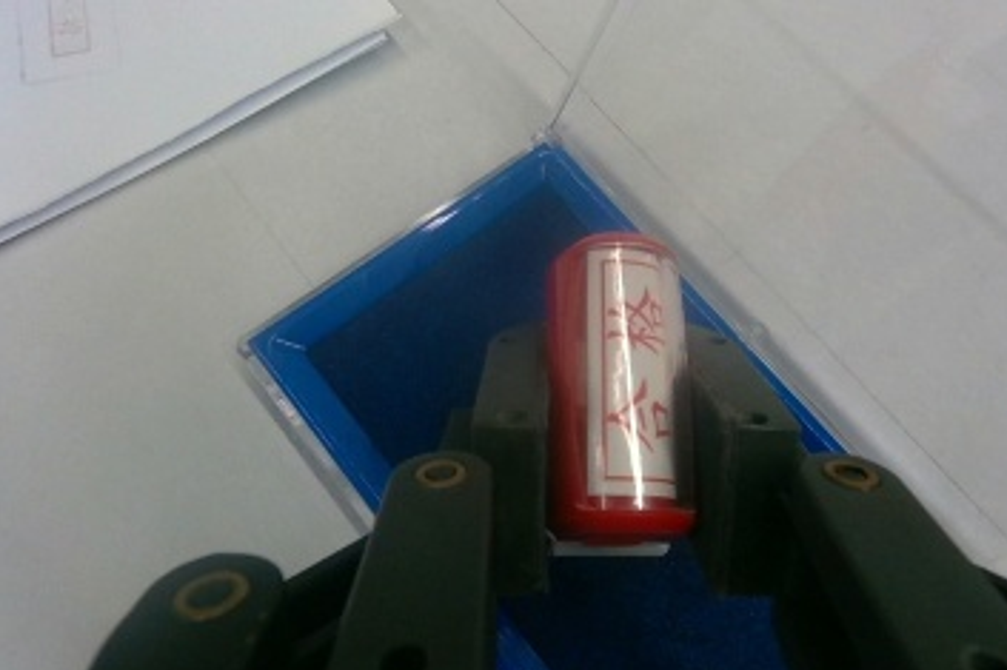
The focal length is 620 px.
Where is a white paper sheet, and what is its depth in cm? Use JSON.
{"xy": [98, 84], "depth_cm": 15.6}
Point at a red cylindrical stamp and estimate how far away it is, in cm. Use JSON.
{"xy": [617, 349], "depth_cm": 9.1}
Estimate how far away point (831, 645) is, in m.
0.06
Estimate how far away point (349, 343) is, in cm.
12.9
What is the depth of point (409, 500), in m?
0.07
